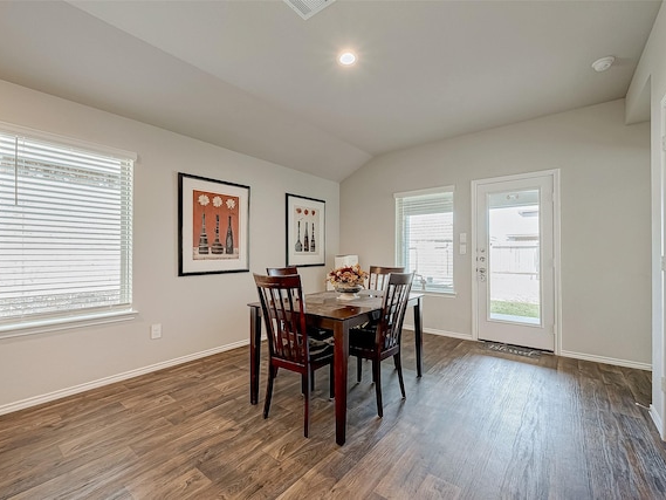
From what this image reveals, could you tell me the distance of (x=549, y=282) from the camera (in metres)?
3.59

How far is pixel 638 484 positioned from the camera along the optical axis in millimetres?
1581

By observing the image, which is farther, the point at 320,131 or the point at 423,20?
the point at 320,131

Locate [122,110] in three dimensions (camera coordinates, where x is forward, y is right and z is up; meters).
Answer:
(2.79, -1.87, 1.23)

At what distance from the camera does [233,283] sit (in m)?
3.82

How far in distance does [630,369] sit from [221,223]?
447 cm

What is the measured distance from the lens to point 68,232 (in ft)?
8.48

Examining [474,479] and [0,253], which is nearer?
[474,479]

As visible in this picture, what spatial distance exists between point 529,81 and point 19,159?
4233 mm

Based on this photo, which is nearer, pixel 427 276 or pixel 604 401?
pixel 604 401

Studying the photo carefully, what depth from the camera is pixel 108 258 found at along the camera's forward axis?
2.81m

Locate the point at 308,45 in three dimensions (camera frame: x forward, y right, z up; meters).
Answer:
(2.31, -0.18, 1.50)

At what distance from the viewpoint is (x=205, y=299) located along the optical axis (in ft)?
11.6

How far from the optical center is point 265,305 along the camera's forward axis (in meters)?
2.21

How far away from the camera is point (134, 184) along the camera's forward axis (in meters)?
2.95

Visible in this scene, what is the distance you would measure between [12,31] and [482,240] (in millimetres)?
4562

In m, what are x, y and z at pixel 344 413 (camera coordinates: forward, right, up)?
(1.92, 0.07, -1.00)

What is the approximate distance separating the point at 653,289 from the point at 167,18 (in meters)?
3.72

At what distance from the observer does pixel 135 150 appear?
2.96 meters

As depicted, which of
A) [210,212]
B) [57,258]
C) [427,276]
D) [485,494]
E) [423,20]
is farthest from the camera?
[427,276]

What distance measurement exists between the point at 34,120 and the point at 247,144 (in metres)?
1.87

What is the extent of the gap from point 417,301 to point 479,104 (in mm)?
2159

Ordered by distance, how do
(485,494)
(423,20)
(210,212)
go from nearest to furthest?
1. (485,494)
2. (423,20)
3. (210,212)
